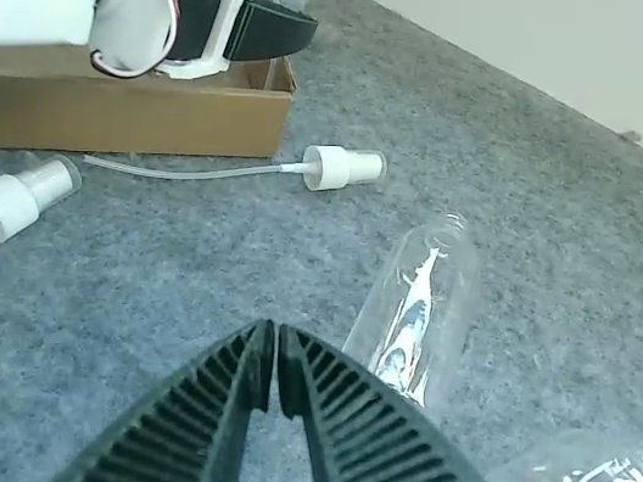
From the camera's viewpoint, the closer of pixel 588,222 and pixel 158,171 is pixel 158,171.
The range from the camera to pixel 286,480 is nineteen centimetres.
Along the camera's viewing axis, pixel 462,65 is forty-two centimetres out.
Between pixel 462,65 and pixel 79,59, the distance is twenty-seven centimetres.
